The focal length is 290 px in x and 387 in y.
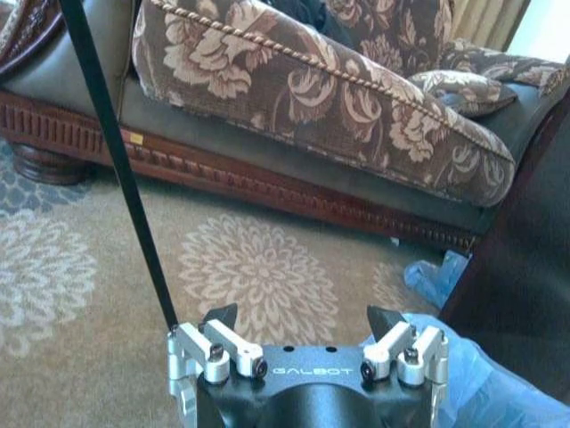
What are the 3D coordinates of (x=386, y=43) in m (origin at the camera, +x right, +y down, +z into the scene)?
(0.472, -0.632, 1.407)

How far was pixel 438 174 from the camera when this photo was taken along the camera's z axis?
951 mm

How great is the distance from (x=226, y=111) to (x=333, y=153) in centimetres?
30.4

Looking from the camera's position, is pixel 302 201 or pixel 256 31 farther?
pixel 302 201

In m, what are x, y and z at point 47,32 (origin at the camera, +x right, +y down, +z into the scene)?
(-0.497, -0.284, 0.595)

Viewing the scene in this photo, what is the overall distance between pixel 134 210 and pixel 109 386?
0.808ft

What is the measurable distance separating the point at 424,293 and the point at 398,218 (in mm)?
225

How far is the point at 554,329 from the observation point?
2.922ft

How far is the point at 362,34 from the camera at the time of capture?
1.345m

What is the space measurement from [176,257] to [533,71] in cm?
143.2

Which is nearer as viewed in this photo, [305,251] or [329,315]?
[329,315]

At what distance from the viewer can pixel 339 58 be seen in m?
0.763

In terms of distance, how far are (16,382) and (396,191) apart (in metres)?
1.017

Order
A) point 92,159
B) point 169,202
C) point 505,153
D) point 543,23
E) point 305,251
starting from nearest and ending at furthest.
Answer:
1. point 92,159
2. point 169,202
3. point 305,251
4. point 505,153
5. point 543,23

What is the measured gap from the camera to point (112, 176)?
0.840 m

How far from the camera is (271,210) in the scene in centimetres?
104.8

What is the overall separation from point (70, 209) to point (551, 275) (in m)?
1.291

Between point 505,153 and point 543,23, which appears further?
point 543,23

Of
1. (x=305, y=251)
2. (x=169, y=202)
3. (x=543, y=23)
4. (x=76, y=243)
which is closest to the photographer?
(x=76, y=243)

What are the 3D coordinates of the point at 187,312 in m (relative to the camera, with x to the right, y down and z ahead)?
(-0.216, 0.153, 0.617)

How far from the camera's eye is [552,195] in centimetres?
68.8

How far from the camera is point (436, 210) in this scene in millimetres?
1136

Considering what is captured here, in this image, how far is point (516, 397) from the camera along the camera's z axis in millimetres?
352
